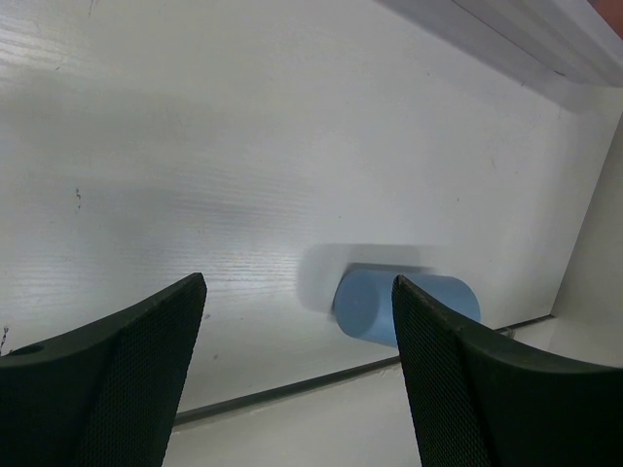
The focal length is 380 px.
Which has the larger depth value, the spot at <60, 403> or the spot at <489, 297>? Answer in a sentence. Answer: Depth comparison of the spot at <60, 403> and the spot at <489, 297>: the farther is the spot at <489, 297>.
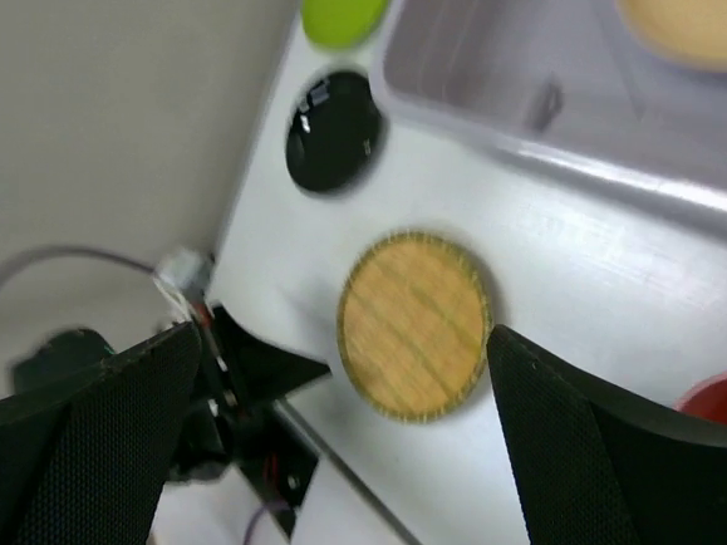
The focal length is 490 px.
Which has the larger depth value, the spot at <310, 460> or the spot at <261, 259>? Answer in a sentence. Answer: Depth comparison of the spot at <310, 460> and the spot at <261, 259>: the farther is the spot at <261, 259>.
